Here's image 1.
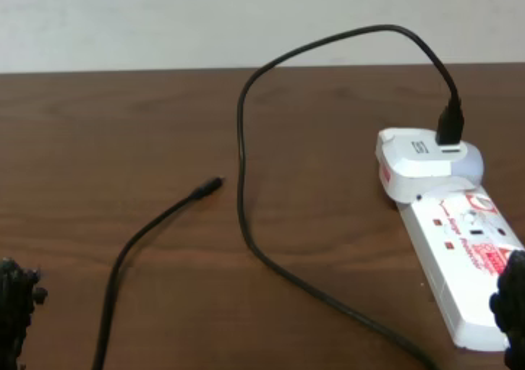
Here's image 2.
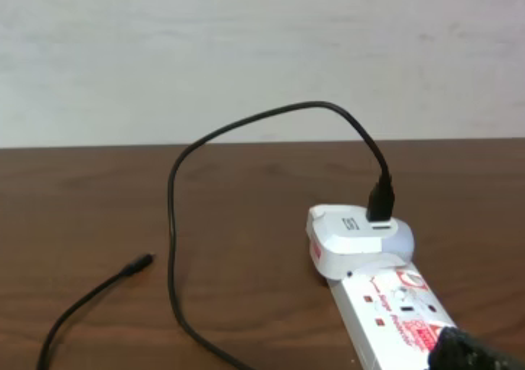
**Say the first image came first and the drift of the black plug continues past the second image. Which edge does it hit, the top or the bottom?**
the bottom

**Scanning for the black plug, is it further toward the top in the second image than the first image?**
no

